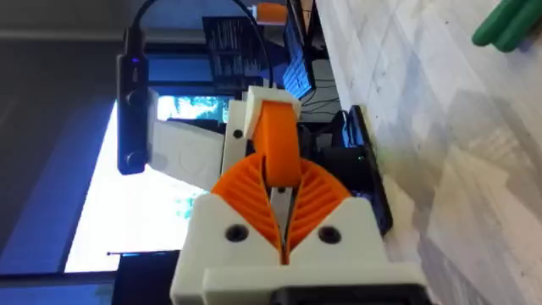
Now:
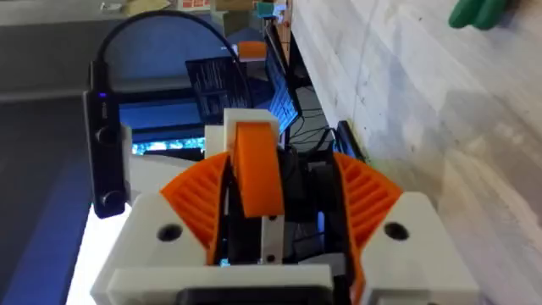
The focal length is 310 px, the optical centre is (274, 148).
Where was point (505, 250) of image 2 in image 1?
[486, 251]
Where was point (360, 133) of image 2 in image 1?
[371, 120]
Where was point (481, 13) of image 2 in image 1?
[504, 35]
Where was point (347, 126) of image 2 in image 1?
[359, 111]
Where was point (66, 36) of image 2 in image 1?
out of view
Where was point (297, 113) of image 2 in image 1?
[311, 87]
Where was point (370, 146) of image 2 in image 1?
[379, 134]
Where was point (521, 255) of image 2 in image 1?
[499, 258]
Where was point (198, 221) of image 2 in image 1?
on the gripper
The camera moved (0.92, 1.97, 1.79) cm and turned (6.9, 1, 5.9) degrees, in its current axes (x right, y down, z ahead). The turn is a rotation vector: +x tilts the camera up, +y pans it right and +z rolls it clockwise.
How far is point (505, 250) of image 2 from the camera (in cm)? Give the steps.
In image 1: (486, 251)
Lens distortion: small
Corrected for the turn = (486, 251) rotated by (-6.9, -1, -5.9) degrees = (499, 269)
Shift in y = 269 - 250 = 19 px
Pixels from centre = 269 - 148 = 121 px
Depth = (focal length × move down - pixels from centre × move ahead) / shift = (310 × 1.97 - 121 × 1.79) / 19 = (610.7 - 216.59) / 19 = 394.11 / 19 = 20.7 cm
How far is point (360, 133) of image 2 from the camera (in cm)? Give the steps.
In image 1: (371, 120)
Lens distortion: small
Corrected for the turn = (371, 120) rotated by (-6.9, -1, -5.9) degrees = (363, 148)
Shift in y = 148 - 133 = 15 px
Pixels from centre = 148 - 148 = 0 px
Depth = (focal length × move down - pixels from centre × move ahead) / shift = (310 × 1.97 - 0 × 1.79) / 15 = (610.7 - 0) / 15 = 610.7 / 15 = 40.7 cm
